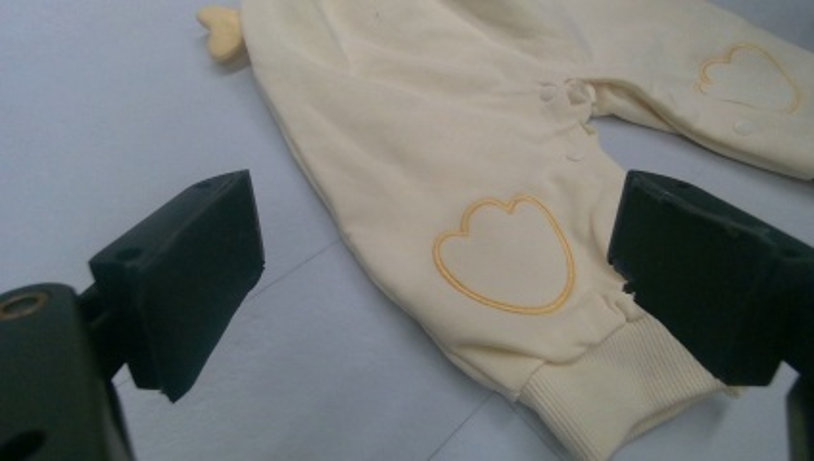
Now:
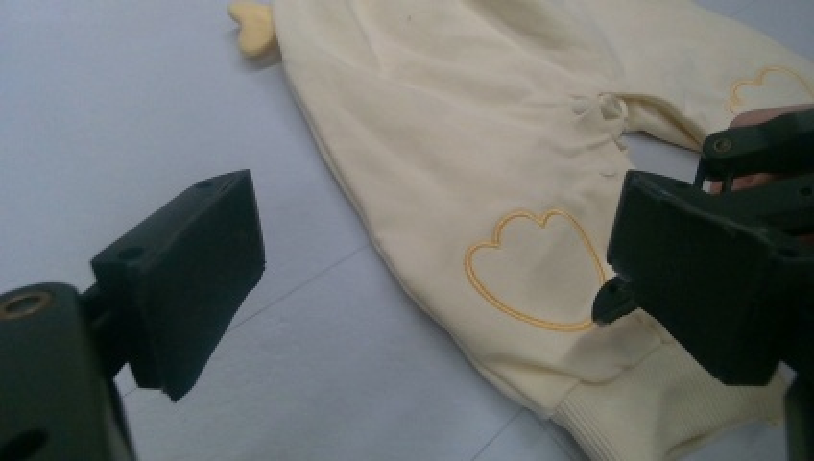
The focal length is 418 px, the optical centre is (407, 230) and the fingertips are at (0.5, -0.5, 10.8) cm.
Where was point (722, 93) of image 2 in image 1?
[691, 73]
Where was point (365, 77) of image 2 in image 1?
[333, 75]
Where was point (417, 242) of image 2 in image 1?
[386, 235]
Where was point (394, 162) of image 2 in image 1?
[363, 157]
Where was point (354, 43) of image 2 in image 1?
[322, 42]
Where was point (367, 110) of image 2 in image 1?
[335, 108]
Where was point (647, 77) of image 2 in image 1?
[616, 61]
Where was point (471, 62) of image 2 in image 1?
[440, 55]
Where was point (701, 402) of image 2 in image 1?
[665, 376]
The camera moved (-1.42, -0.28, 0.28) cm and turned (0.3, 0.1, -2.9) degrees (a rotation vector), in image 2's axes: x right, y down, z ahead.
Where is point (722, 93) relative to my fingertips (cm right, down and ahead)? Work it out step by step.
Same point in image 1: (691, 73)
Lens distortion: small
Corrected for the turn = (691, 73) rotated by (-0.3, -0.1, 2.9) degrees = (697, 90)
Disparity in x = 697 - 722 = -25 px
Pixels from centre = 697 - 407 = 290 px
Depth = (focal length * move right - pixels from centre * move ahead) / disparity = (418 * (-1.42) - 290 * 0.28) / (-25) = (-593.56 - 81.2) / (-25) = -674.76 / (-25) = 27.0 cm
Right of the camera: about 20.6 cm
Down from the camera: about -9.0 cm
From the fingertips = (right, down, depth) - fingertips = (20.6, -9.0, 27.0) - (0.5, -0.5, 10.8) = (20.1, -8.5, 16.2) cm
Between the fingers? no
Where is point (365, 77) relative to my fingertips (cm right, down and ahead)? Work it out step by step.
Same point in image 1: (333, 75)
Lens distortion: small
Corrected for the turn = (333, 75) rotated by (-0.3, -0.1, 2.9) degrees = (340, 74)
Disparity in x = 340 - 365 = -25 px
Pixels from centre = 340 - 407 = -67 px
Depth = (focal length * move right - pixels from centre * move ahead) / disparity = (418 * (-1.42) - (-67) * 0.28) / (-25) = (-593.56 - (-18.76)) / (-25) = -574.8 / (-25) = 23.0 cm
Right of the camera = (x - centre x) * depth / focal length = (365 - 407) * 23.0 / 418 = -2.3 cm
Down from the camera = (y - centre y) * depth / focal length = (77 - 230) * 23.0 / 418 = -8.4 cm
From the fingertips = (right, down, depth) - fingertips = (-2.3, -8.4, 23.0) - (0.5, -0.5, 10.8) = (-2.8, -7.9, 12.2) cm
Between the fingers? no
